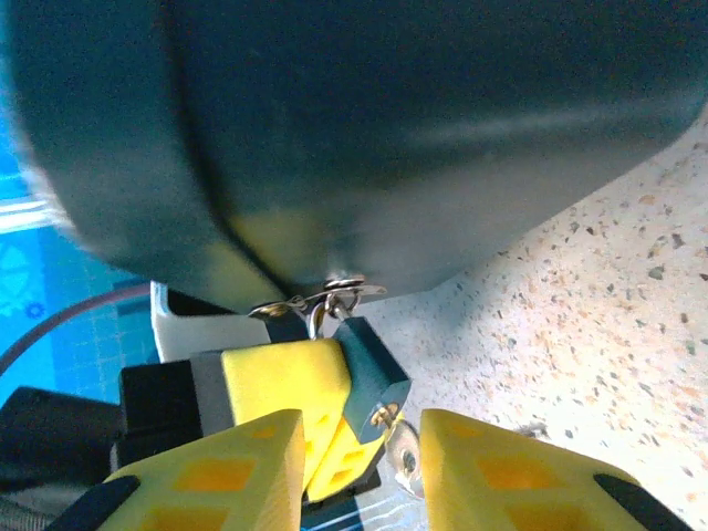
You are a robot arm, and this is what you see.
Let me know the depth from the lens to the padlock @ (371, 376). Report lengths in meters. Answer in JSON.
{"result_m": 0.108}
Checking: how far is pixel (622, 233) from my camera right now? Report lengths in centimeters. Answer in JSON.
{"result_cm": 11.0}
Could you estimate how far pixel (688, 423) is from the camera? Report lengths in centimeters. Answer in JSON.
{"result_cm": 10.4}
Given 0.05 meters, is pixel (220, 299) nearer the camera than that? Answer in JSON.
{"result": false}
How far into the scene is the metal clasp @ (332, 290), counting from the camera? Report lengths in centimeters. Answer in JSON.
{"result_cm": 12.2}
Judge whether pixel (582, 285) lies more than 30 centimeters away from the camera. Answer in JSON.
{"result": false}
